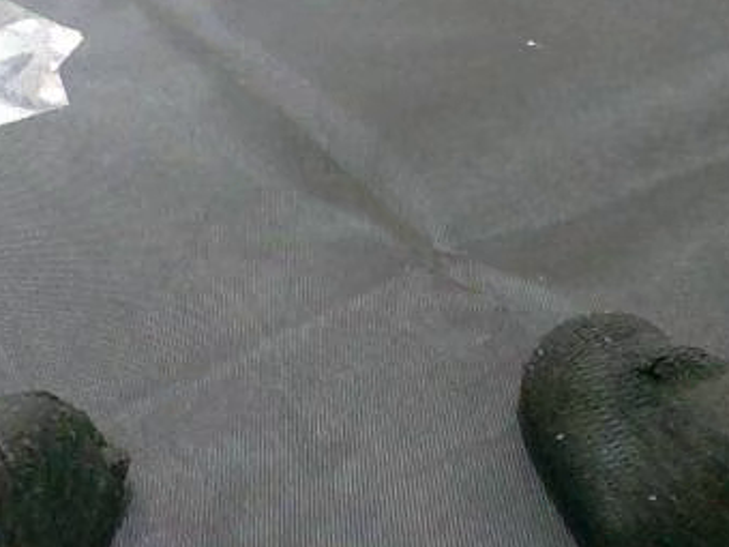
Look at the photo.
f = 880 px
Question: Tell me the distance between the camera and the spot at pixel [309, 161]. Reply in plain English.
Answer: Its depth is about 16.0 cm.

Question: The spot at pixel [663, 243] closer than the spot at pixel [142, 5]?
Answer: Yes.

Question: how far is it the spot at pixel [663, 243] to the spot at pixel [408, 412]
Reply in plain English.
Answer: It comes to 5.7 cm.

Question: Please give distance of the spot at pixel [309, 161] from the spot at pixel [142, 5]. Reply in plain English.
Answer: That's roughly 7.2 cm.

